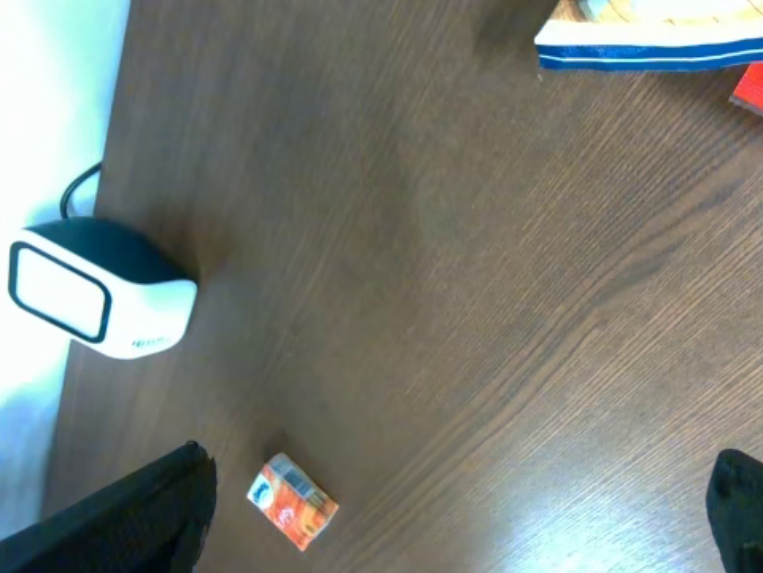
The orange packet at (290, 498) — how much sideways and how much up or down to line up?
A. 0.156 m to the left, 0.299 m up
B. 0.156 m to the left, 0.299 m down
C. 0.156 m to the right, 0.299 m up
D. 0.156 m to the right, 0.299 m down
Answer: B. 0.156 m to the left, 0.299 m down
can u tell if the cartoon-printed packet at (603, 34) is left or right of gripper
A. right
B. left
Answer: A. right
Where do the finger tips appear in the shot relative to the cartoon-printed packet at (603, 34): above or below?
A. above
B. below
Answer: B. below
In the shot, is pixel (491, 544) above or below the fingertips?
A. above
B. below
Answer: B. below
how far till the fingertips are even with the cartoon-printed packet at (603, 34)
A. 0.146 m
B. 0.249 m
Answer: A. 0.146 m
